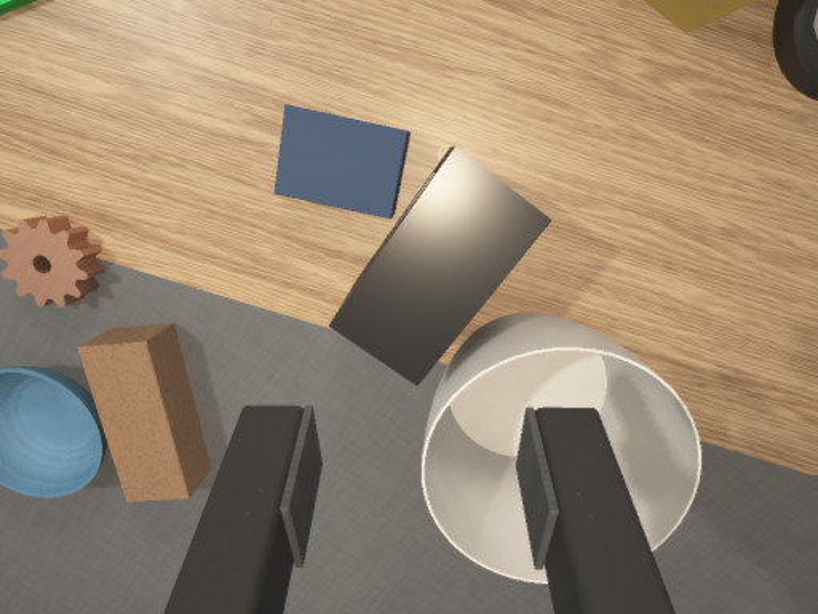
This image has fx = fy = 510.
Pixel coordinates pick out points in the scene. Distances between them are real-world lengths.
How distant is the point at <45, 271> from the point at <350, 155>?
Roughly 21 centimetres.
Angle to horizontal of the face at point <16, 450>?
Roughly 48°.
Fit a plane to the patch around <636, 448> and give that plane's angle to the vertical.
Roughly 9°.
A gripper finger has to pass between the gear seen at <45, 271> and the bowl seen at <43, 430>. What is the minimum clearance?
Roughly 4 centimetres.
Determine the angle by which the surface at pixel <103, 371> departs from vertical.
Roughly 90°.
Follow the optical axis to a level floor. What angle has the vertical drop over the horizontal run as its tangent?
Roughly 72°.
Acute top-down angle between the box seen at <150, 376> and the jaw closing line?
Roughly 84°.
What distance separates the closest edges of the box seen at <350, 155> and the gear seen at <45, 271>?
Roughly 13 centimetres.
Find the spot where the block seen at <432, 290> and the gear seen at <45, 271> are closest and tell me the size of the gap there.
Roughly 17 centimetres.
